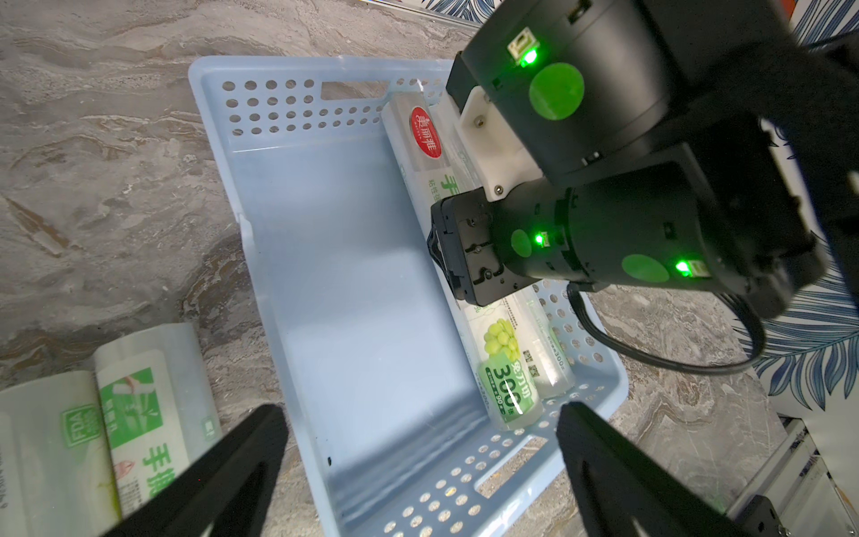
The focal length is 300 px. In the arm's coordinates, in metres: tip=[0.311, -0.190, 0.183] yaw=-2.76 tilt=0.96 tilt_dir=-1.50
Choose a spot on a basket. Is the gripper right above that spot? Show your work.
Basket: at (401, 446)
Spot straight below the gripper: (337, 410)
Offset right in the picture ~ 0.054 m
Offset up in the picture ~ -0.026 m
Picture right, in the arm's axes = (cos(yaw), sin(yaw)) = (cos(-2.76), sin(-2.76)) = (-0.928, -0.372)
Picture up, in the arm's axes = (-sin(yaw), cos(yaw)) = (0.372, -0.928)
Move = offset right * picture right + offset up * picture up = 0.054 * (-0.928, -0.372) + (-0.026) * (0.372, -0.928) = (-0.060, 0.004) m
New position = tip + move = (0.311, -0.190) + (-0.060, 0.004) = (0.251, -0.186) m
Distance to move = sqrt((-0.060)**2 + 0.004**2) = 0.060 m
Lined up (within 0.02 m)? 0.060 >= 0.02, so no
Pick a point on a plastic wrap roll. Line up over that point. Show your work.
Plastic wrap roll: at (162, 426)
Spot straight below the gripper: (337, 410)
Offset right in the picture ~ -0.099 m
Offset up in the picture ~ -0.005 m
Picture right, in the arm's axes = (cos(yaw), sin(yaw)) = (cos(-2.76), sin(-2.76)) = (-0.928, -0.372)
Picture up, in the arm's axes = (-sin(yaw), cos(yaw)) = (0.372, -0.928)
Move = offset right * picture right + offset up * picture up = -0.099 * (-0.928, -0.372) + (-0.005) * (0.372, -0.928) = (0.090, 0.041) m
New position = tip + move = (0.311, -0.190) + (0.090, 0.041) = (0.401, -0.149) m
Distance to move = sqrt(0.090**2 + 0.041**2) = 0.099 m
Already lined up (within 0.02 m)? 0.099 >= 0.02, so no
